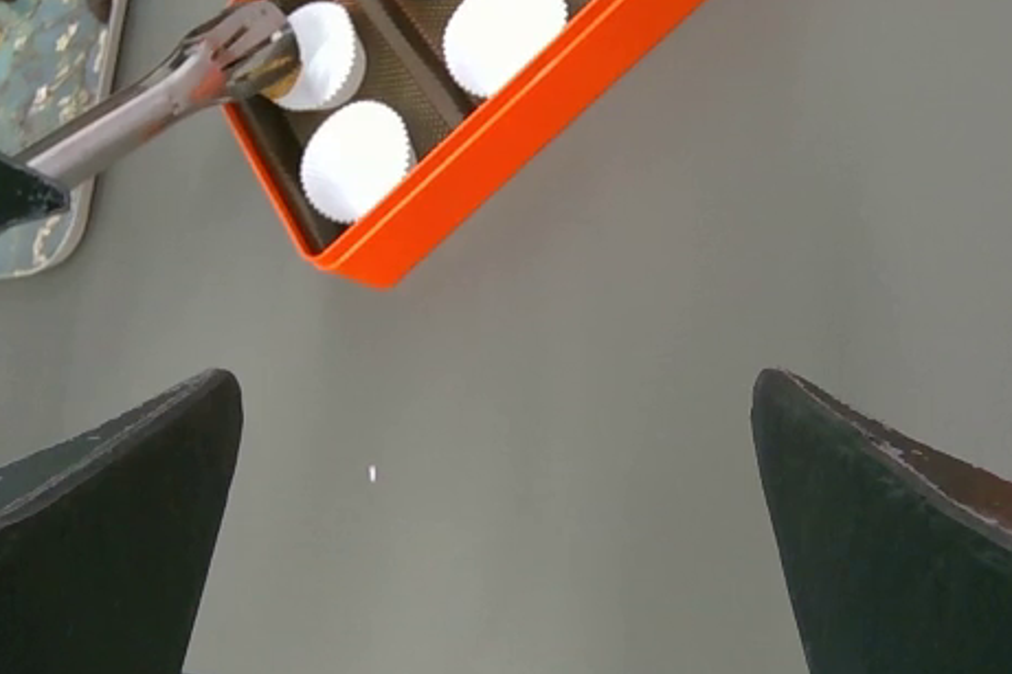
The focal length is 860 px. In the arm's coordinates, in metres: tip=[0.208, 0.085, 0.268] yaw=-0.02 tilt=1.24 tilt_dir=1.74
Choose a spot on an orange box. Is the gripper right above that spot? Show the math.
Orange box: at (631, 9)
Spot straight below the gripper: (786, 489)
Gap right in the picture ≈ -0.043 m
Gap up in the picture ≈ 0.224 m
Picture right, in the arm's axes = (cos(yaw), sin(yaw)) = (cos(-0.02), sin(-0.02)) = (1.000, -0.020)
Picture up, in the arm's axes = (-sin(yaw), cos(yaw)) = (0.020, 1.000)
Move = gap right * picture right + gap up * picture up = -0.043 * (1.000, -0.020) + 0.224 * (0.020, 1.000) = (-0.039, 0.225) m
Target = tip + move = (0.208, 0.085) + (-0.039, 0.225) = (0.169, 0.310) m
Distance to move = sqrt((-0.039)^2 + 0.225^2) = 0.228 m
Lined up (within 0.02 m)? 0.228 >= 0.02, so no
